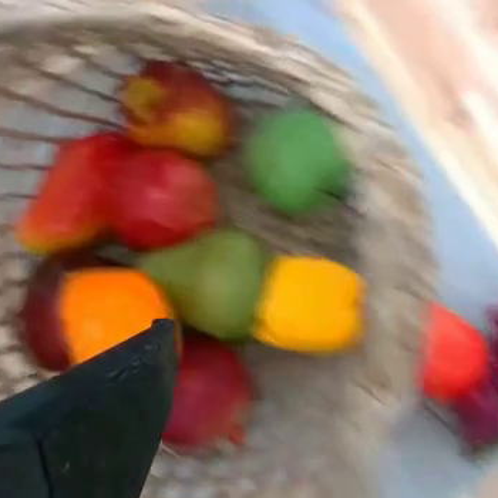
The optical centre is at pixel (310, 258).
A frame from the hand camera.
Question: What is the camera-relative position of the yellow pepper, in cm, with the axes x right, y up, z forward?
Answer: (0.2, -2.9, 31.7)

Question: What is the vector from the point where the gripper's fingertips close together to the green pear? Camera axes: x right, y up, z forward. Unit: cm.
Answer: (-7.4, 0.6, 19.8)

